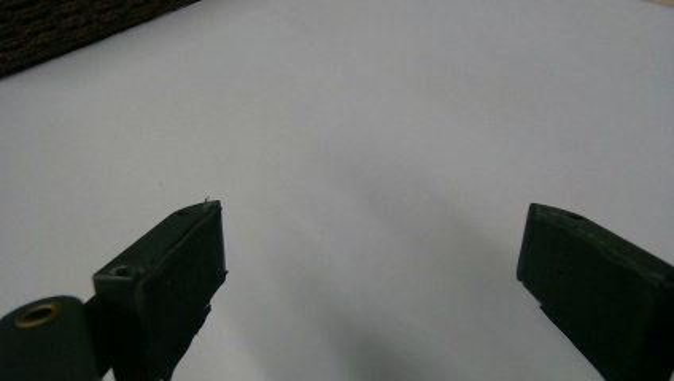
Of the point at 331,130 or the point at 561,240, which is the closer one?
the point at 561,240

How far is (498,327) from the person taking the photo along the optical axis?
0.455ft

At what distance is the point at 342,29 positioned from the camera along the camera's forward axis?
290mm

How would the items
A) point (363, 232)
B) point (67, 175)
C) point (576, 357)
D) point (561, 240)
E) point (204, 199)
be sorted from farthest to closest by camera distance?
point (67, 175), point (204, 199), point (363, 232), point (576, 357), point (561, 240)

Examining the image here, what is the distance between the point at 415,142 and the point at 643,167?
0.118m

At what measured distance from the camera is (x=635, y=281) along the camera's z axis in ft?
0.202

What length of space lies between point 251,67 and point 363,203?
0.155 meters

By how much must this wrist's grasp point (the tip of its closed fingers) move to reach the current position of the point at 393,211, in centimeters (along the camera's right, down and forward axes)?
(2.0, 0.4, 6.4)

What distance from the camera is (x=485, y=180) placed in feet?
0.602

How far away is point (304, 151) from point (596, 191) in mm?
157

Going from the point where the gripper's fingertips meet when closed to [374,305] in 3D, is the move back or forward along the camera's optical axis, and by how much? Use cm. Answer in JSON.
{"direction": "forward", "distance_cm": 3.6}

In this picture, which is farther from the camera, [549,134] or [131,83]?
[131,83]

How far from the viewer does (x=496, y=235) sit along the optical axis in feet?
0.537

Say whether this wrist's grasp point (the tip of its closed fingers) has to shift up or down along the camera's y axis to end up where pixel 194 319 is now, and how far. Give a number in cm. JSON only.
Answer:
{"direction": "down", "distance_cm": 2.2}

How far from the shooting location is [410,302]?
0.148 m

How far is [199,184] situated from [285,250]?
7.0cm

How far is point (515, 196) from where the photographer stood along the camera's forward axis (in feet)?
0.579

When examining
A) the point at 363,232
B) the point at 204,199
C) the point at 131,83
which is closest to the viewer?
the point at 363,232

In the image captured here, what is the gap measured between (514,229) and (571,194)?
0.127ft

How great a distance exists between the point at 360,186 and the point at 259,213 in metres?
0.055

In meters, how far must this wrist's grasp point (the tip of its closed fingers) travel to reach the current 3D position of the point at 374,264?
0.056

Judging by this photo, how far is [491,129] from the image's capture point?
0.672 ft

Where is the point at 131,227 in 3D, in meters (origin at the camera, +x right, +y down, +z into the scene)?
(-0.110, 0.020, 0.185)

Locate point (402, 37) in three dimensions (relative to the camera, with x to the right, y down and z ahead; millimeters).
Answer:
(53, -123, 276)

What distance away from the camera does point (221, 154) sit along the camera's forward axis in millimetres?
212

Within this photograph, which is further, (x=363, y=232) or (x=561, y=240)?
(x=363, y=232)

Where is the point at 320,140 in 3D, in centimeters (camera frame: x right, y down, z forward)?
(-1.0, -3.1, 21.2)
